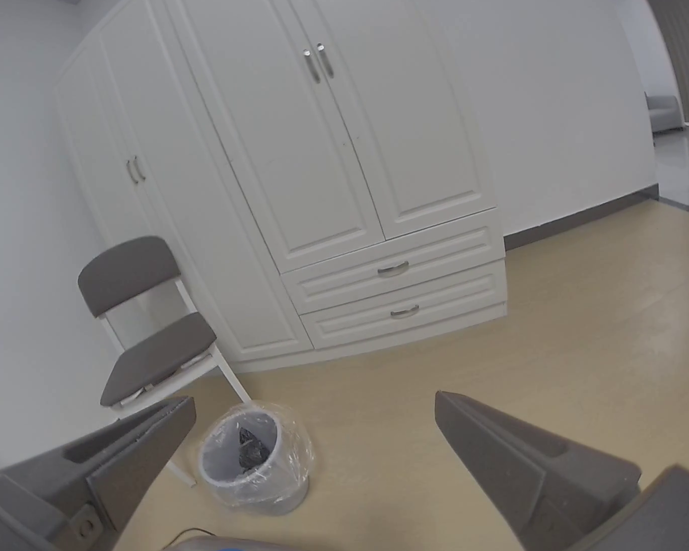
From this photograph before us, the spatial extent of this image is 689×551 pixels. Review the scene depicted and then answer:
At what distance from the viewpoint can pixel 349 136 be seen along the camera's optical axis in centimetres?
74.0

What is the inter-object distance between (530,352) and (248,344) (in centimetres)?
111.2

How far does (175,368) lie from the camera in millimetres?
589

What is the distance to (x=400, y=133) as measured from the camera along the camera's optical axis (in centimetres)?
72.9

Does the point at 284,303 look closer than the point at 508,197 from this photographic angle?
Yes

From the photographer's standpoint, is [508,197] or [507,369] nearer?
[507,369]

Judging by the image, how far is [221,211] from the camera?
851mm

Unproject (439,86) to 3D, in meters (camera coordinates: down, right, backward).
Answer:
(-0.557, 0.302, -0.660)

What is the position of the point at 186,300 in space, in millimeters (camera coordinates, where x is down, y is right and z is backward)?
(106, -625, -919)

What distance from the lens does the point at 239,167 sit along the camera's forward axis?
78.5 centimetres

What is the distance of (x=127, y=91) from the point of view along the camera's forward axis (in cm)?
64.8

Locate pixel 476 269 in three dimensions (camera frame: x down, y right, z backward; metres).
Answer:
(-0.019, 0.471, -0.890)

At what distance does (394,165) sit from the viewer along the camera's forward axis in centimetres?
77.0

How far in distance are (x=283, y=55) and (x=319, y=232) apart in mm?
592

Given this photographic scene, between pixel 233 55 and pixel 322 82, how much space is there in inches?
12.42

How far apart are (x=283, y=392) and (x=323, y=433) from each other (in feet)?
0.97

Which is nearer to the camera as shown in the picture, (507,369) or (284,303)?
(507,369)

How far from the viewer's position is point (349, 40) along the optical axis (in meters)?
0.61

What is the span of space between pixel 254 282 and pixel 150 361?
47.0cm

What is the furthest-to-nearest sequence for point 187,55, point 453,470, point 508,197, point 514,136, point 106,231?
point 508,197 > point 514,136 > point 106,231 > point 187,55 > point 453,470

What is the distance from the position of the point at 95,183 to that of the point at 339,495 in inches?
59.14

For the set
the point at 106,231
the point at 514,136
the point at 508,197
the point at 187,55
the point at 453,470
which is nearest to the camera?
the point at 453,470

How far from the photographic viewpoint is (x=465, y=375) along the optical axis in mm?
807
